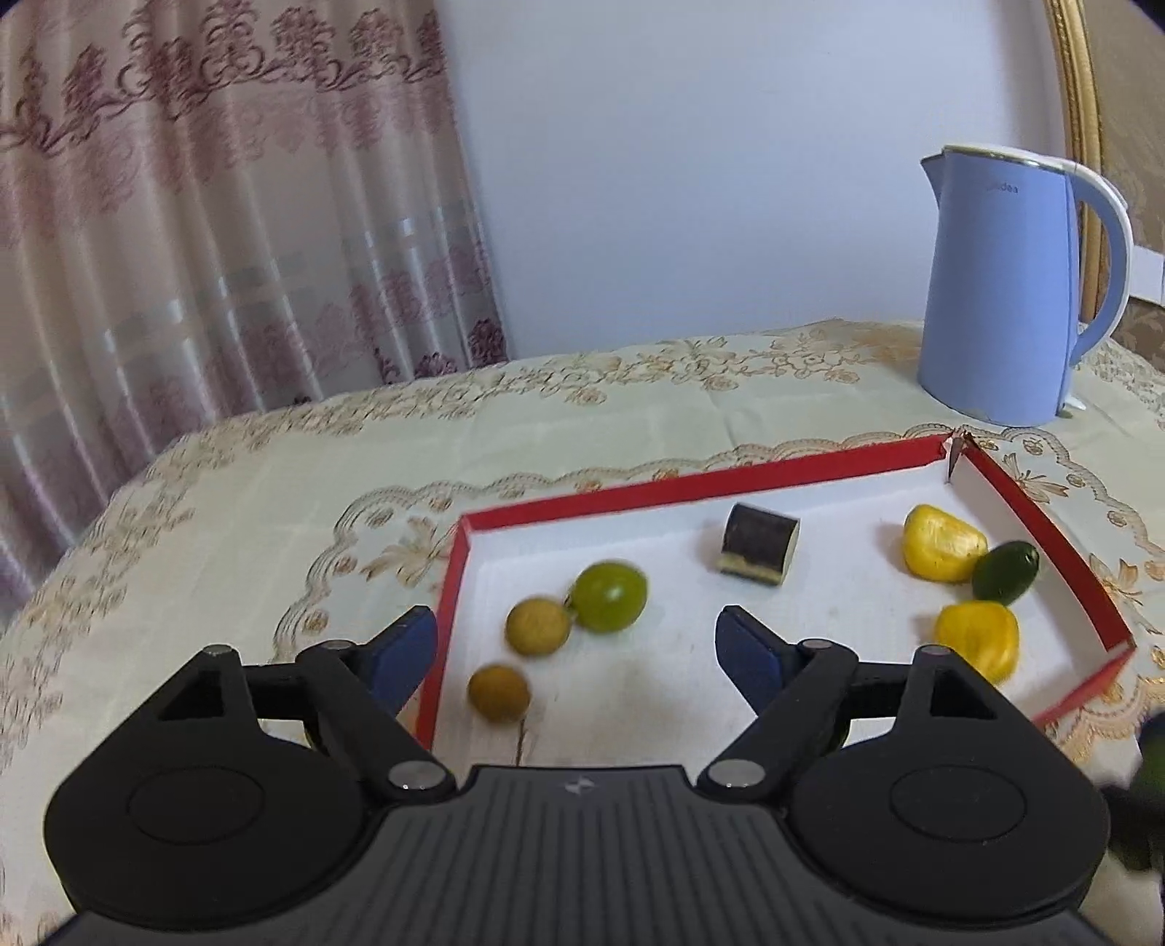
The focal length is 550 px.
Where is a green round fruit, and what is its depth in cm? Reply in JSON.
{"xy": [609, 595], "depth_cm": 24.2}
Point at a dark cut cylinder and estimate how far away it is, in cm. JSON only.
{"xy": [759, 544], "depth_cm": 25.0}
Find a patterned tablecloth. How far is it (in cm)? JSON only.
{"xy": [292, 495], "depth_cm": 42.2}
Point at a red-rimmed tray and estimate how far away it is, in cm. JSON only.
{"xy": [802, 466], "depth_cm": 29.9}
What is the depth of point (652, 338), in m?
1.22
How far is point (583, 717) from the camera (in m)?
0.22
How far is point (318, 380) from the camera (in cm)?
90.4
